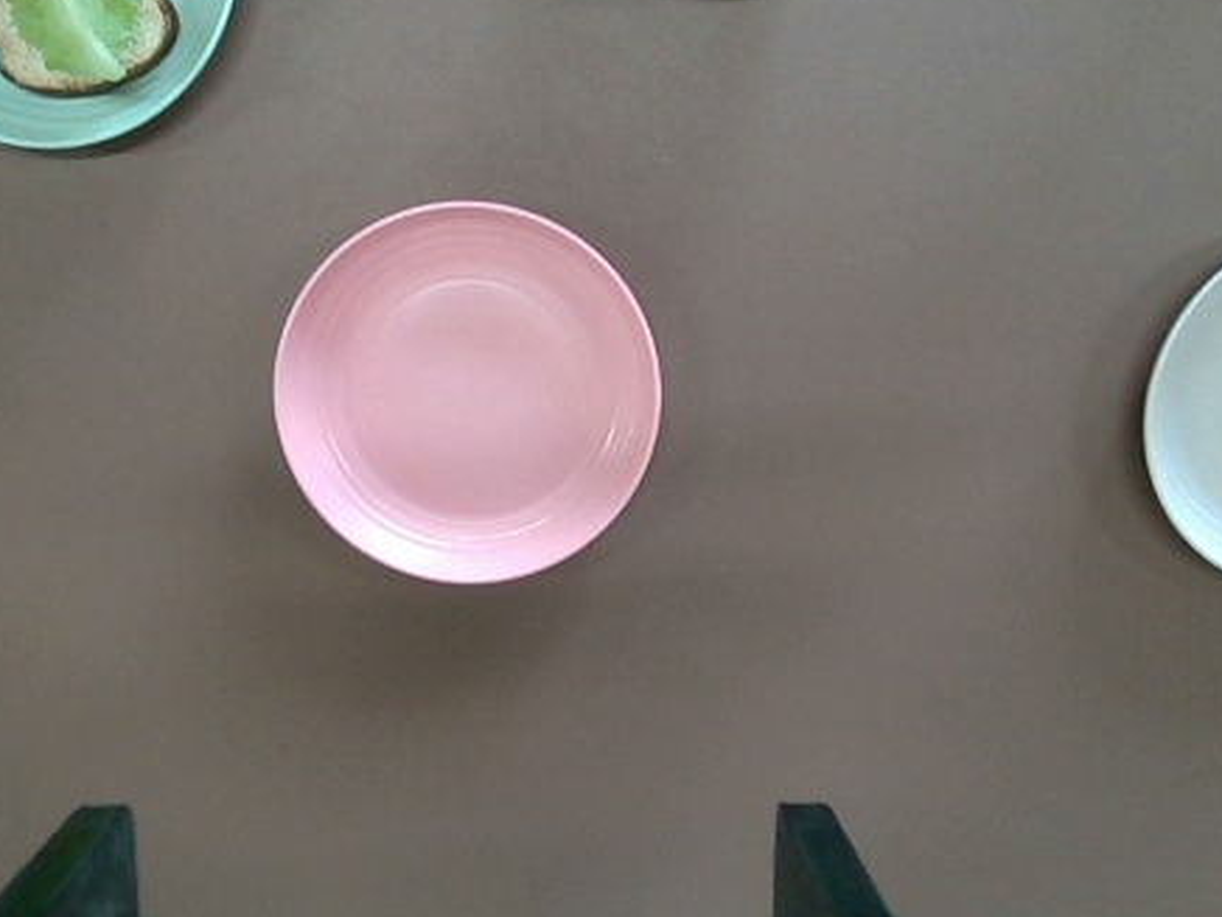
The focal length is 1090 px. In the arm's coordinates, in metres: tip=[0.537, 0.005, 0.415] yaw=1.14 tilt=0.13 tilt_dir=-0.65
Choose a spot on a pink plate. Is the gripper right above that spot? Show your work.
Pink plate: pixel (466, 391)
Where the gripper would land: (529, 368)
Error right in the picture ~ -0.033 m
Error up in the picture ~ -0.011 m
Picture right, in the arm's axes = (cos(yaw), sin(yaw)) = (cos(1.14), sin(1.14)) = (0.418, 0.909)
Picture up, in the arm's axes = (-sin(yaw), cos(yaw)) = (-0.909, 0.418)
Move = error right * picture right + error up * picture up = -0.033 * (0.418, 0.909) + (-0.011) * (-0.909, 0.418) = (-0.004, -0.035) m
Goal = tip + move = (0.537, 0.005) + (-0.004, -0.035) = (0.533, -0.030) m
Length of the move = sqrt((-0.004)**2 + (-0.035)**2) = 0.035 m
Lined up (within 0.02 m)? 0.035 >= 0.02, so no
